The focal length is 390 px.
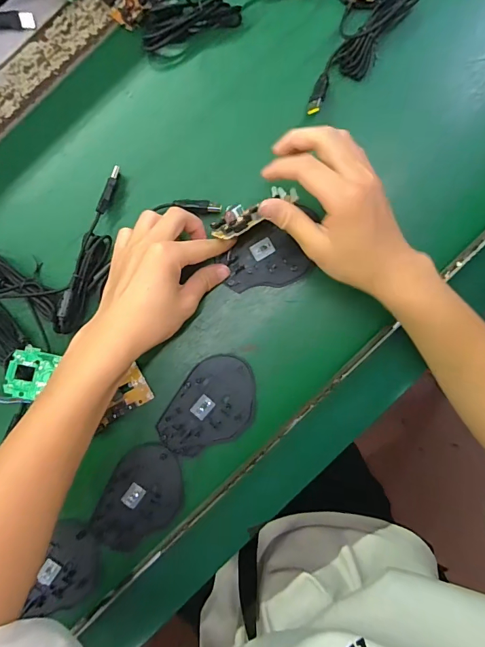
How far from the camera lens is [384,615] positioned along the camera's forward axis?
32.2 cm

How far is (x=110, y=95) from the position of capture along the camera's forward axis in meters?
0.38

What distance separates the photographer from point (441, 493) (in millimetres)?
1063

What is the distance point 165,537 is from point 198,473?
0.07 meters

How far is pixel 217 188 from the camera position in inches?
15.86

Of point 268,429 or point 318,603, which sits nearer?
point 268,429

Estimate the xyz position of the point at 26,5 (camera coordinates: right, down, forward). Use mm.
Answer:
(-215, -316, 384)

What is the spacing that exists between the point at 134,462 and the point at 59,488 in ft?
0.31

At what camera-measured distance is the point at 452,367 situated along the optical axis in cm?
32.9

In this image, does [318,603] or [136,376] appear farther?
[318,603]

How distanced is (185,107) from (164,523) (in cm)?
42.2

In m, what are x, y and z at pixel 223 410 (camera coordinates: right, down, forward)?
(-0.019, 0.087, 0.384)

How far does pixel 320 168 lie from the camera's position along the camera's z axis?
0.938 ft

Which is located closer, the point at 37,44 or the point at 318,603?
the point at 37,44

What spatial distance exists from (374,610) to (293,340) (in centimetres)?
24.6

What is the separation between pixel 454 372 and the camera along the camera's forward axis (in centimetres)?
33.1

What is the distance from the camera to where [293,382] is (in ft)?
1.27

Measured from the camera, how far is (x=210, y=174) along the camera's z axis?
40.2 cm

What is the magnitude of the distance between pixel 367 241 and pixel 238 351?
6.37 inches

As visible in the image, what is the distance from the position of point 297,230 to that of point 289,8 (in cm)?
24.4

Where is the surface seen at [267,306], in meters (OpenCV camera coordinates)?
(0.026, -0.017, 0.388)
